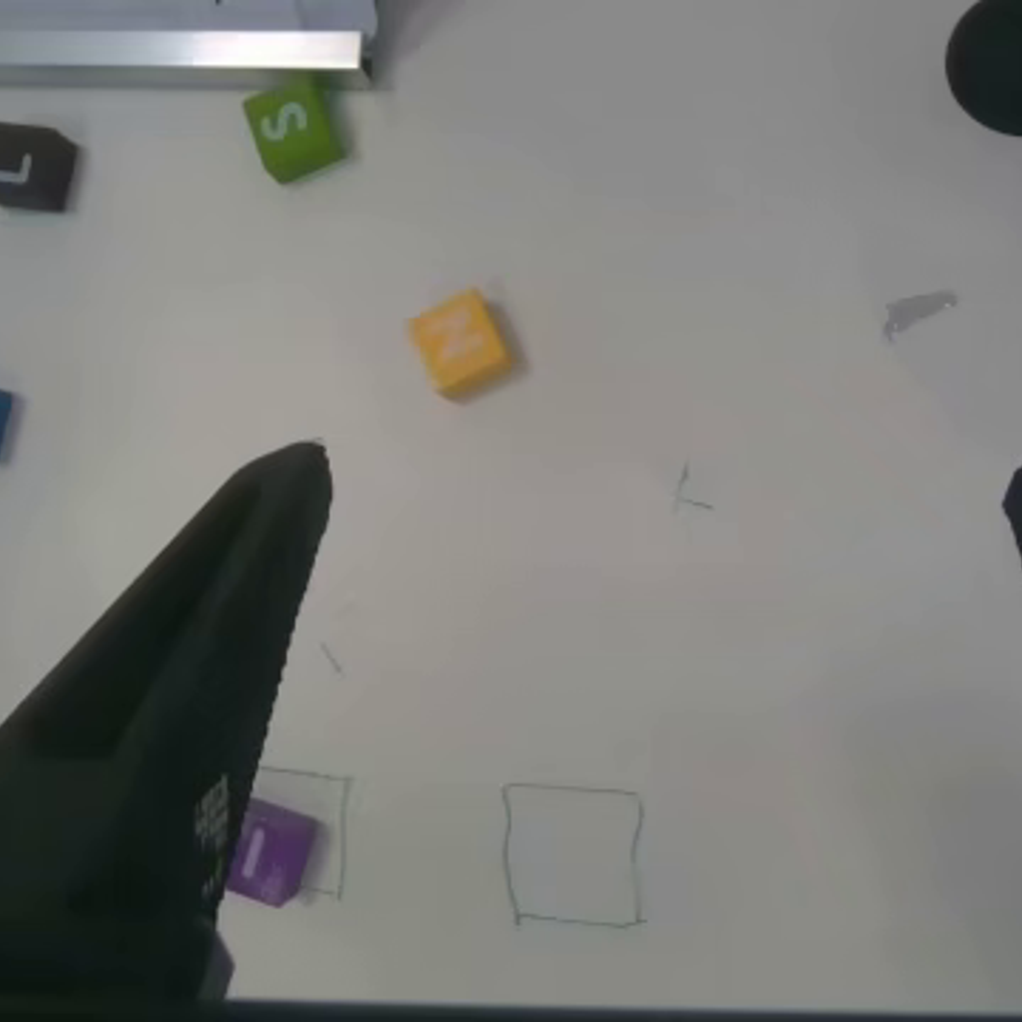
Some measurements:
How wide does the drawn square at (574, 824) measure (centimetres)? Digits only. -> 4.7
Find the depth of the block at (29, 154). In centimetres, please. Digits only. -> 36.1
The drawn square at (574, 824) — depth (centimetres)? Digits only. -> 33.2
